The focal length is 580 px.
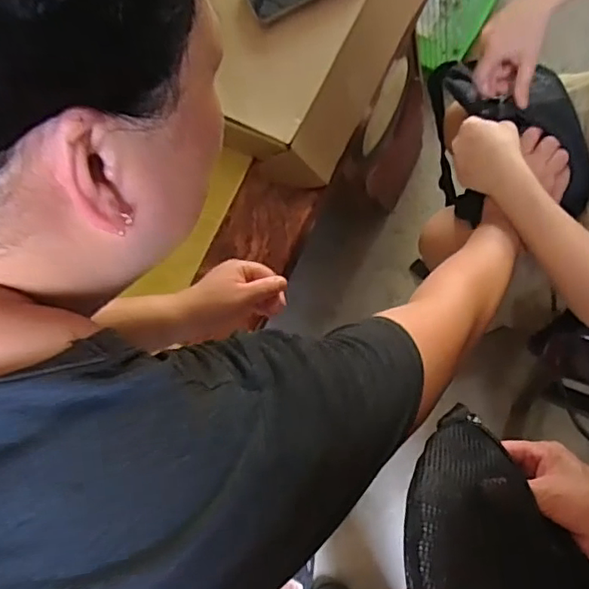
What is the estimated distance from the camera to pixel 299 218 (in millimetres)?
893

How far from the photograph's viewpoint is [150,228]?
0.311 m

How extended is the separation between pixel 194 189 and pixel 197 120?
0.123ft

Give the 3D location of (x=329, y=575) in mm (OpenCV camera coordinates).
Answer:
(73, 601, 1143)

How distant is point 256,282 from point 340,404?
37.3cm

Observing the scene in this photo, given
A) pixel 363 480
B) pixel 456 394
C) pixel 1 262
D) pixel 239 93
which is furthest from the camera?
pixel 456 394

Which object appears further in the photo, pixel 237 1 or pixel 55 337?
pixel 237 1

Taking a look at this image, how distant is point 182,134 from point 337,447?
178mm

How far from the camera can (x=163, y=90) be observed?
0.280 meters

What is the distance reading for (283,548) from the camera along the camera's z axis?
0.302 metres

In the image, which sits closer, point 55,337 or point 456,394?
point 55,337

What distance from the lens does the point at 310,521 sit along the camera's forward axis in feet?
1.031

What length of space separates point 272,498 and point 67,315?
4.97 inches

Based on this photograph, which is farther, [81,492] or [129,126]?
[129,126]

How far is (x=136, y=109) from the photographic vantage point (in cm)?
27.3

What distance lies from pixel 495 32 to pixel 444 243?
0.252m

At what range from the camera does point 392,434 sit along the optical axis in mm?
394

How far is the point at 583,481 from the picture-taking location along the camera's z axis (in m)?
0.377

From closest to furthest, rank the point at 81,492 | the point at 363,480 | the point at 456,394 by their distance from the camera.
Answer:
the point at 81,492 → the point at 363,480 → the point at 456,394

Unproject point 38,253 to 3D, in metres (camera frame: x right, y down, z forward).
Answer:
(-0.103, -0.013, 0.272)

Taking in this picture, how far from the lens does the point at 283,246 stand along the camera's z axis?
88.6 centimetres

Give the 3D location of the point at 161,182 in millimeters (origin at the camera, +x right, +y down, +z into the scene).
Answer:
(-58, -48, 302)

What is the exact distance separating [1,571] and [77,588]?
27 millimetres
